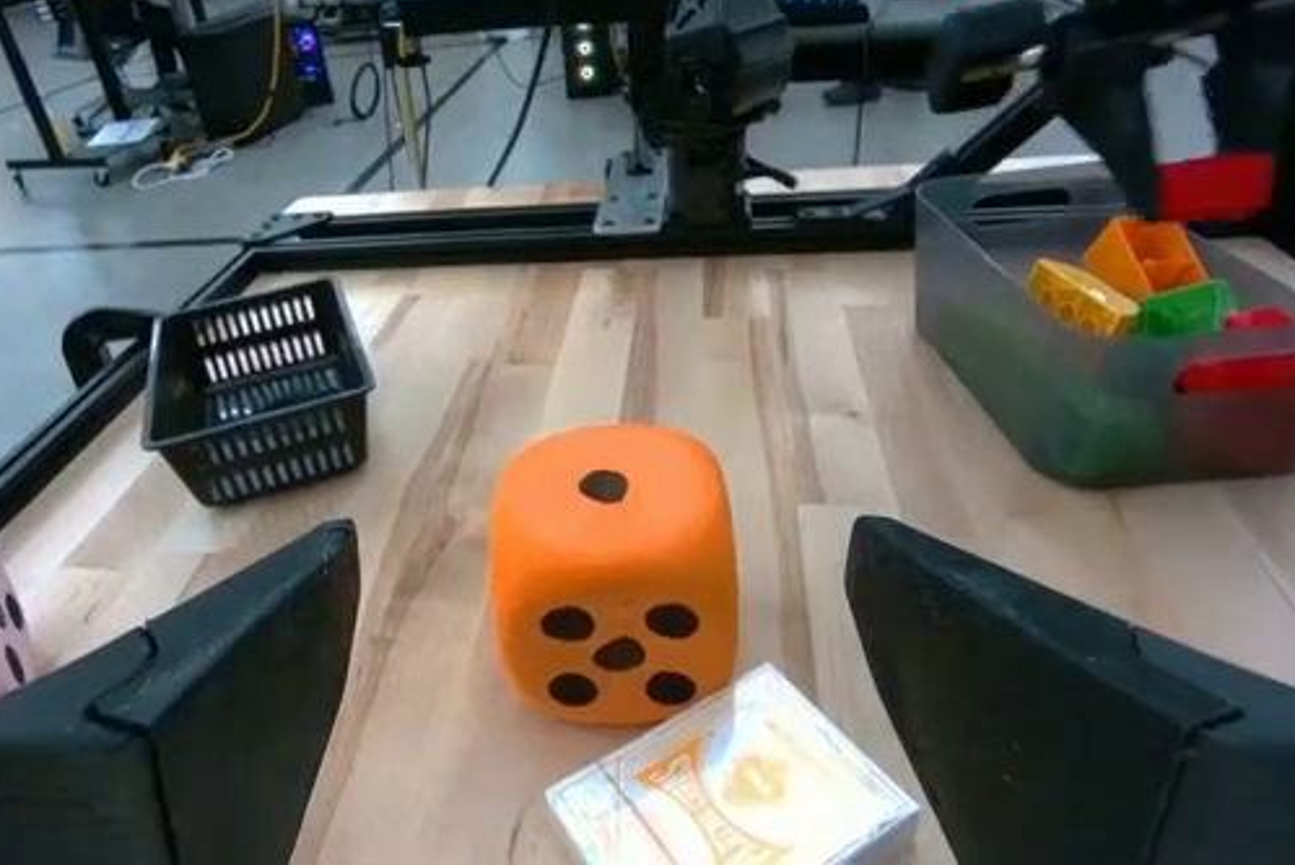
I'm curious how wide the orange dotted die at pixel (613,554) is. 7.8 centimeters
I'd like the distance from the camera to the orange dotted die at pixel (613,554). 26.0 centimeters
